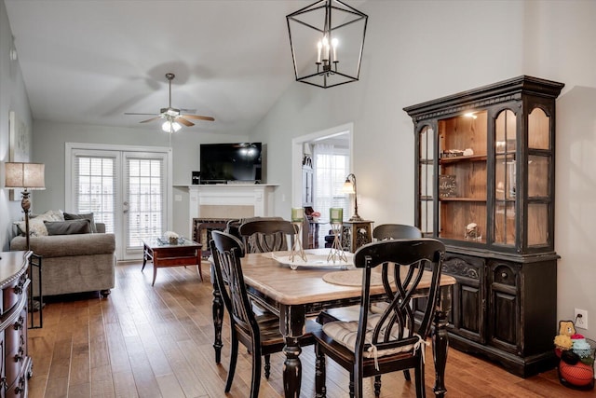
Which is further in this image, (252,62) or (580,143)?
(252,62)

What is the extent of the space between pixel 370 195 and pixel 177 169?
14.6ft

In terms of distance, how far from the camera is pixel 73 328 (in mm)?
3725

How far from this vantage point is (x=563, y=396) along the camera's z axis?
250cm

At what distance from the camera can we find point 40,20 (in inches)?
170

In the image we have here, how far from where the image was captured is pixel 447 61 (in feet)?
11.9

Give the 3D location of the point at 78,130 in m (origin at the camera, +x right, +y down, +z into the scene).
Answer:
(-3.75, -1.16, 7.02)

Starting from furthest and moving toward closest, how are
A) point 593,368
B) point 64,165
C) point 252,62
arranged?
point 64,165 > point 252,62 > point 593,368

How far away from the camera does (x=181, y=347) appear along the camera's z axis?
325 centimetres

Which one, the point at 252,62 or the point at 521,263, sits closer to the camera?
the point at 521,263

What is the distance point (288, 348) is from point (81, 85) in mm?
5281

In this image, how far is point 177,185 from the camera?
7.65m

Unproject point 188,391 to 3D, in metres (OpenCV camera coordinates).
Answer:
(-0.67, 1.19, 2.52)

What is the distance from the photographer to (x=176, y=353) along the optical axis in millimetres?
3121

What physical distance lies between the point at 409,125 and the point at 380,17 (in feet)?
4.28

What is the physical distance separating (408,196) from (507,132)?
4.25 feet

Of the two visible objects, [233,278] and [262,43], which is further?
[262,43]

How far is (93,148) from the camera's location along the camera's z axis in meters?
7.14

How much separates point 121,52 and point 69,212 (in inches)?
129

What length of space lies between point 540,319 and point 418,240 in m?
1.70

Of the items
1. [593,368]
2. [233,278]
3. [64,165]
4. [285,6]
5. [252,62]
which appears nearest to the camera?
[233,278]

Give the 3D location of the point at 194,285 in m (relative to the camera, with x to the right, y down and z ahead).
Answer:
(-1.37, 1.15, 5.42)

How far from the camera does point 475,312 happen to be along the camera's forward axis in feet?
10.0
